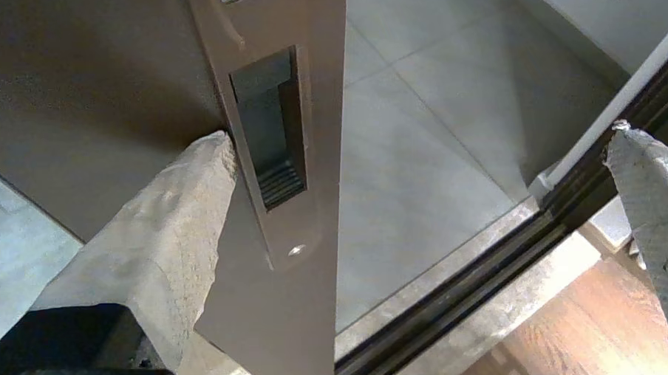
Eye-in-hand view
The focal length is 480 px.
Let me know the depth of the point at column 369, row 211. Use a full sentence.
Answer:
The camera sees the point at column 369, row 211 at a depth of 1.35 m.
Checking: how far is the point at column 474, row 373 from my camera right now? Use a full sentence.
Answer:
From the viewpoint of this photo, the point at column 474, row 373 is 1.14 m away.
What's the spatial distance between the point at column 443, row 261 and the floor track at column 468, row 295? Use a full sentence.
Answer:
The point at column 443, row 261 and the floor track at column 468, row 295 sit about 0.11 m from each other.
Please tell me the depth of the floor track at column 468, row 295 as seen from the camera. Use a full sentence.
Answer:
From the viewpoint of this photo, the floor track at column 468, row 295 is 1.25 m away.
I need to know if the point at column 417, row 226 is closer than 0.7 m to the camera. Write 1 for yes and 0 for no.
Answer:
0
